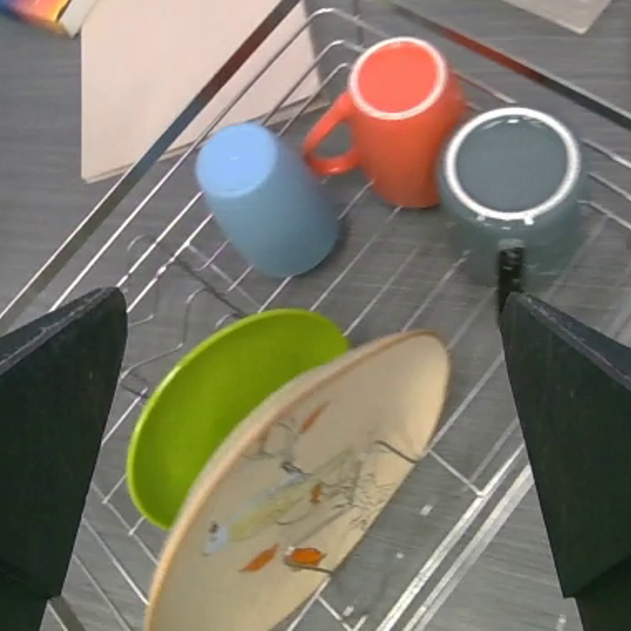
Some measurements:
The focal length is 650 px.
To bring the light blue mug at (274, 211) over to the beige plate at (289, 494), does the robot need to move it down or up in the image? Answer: down
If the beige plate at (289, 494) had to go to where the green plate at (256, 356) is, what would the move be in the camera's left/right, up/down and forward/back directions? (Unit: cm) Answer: left: 2 cm / up: 6 cm / forward: 3 cm
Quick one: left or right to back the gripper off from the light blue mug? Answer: right
